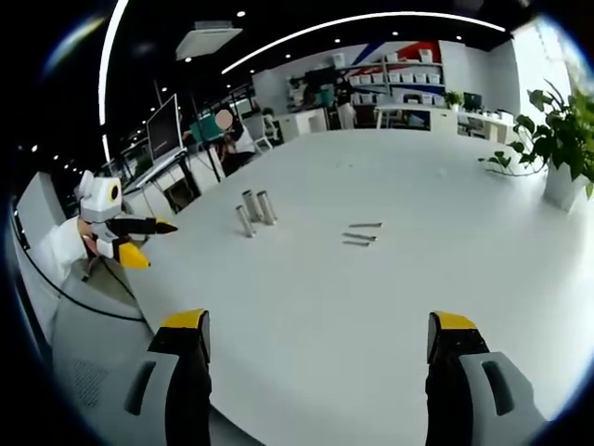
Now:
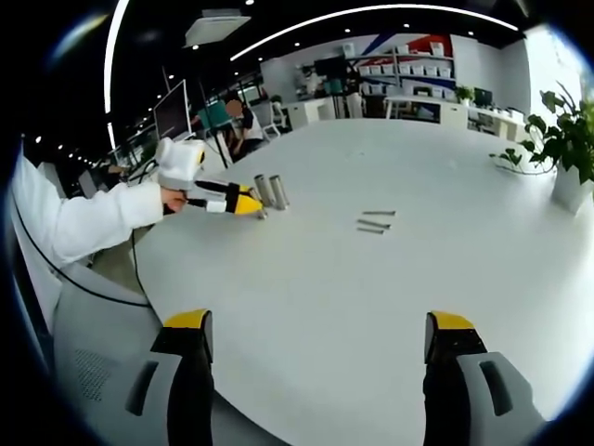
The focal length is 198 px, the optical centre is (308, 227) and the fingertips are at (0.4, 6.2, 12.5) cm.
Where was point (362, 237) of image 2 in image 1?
[350, 249]
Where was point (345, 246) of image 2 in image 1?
[332, 259]
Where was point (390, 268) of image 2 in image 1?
[377, 280]
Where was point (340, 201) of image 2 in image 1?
[327, 214]
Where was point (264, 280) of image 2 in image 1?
[253, 294]
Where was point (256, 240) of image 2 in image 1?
[246, 255]
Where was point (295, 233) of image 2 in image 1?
[283, 248]
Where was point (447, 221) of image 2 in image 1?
[436, 229]
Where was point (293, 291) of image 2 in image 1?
[282, 305]
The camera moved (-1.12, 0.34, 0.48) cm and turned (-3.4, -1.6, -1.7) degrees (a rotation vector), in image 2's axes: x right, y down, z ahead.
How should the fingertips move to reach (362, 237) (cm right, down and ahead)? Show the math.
Same point in image 1: (350, 249)
Lens distortion: small
Without the rotation = (350, 249) rotated by (3.4, 1.6, 1.7) degrees = (355, 239)
Shift in x = 355 - 362 = -7 px, too small to triangulate
Depth ≈ 27.2 cm
Right of the camera ≈ 7.6 cm
Down from the camera ≈ 1.4 cm
Offset = (right, down, depth) - fingertips = (7.6, 1.4, 27.2) - (0.4, 6.2, 12.5) = (7.2, -4.8, 14.7) cm
Would closing now pinch that exact spot? no
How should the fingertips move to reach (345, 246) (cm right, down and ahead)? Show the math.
Same point in image 1: (332, 259)
Lens distortion: small
Without the rotation = (332, 259) rotated by (3.4, 1.6, 1.7) degrees = (337, 248)
Shift in x = 337 - 345 = -8 px, too small to triangulate
Depth ≈ 26.5 cm
Right of the camera = (x - centre x) × depth / focal length = (345 - 308) × 26.5 / 198 = 5.0 cm
Down from the camera = (y - centre y) × depth / focal length = (246 - 227) × 26.5 / 198 = 2.5 cm
Offset = (right, down, depth) - fingertips = (5.0, 2.5, 26.5) - (0.4, 6.2, 12.5) = (4.6, -3.7, 14.0) cm
Would closing now pinch that exact spot? no
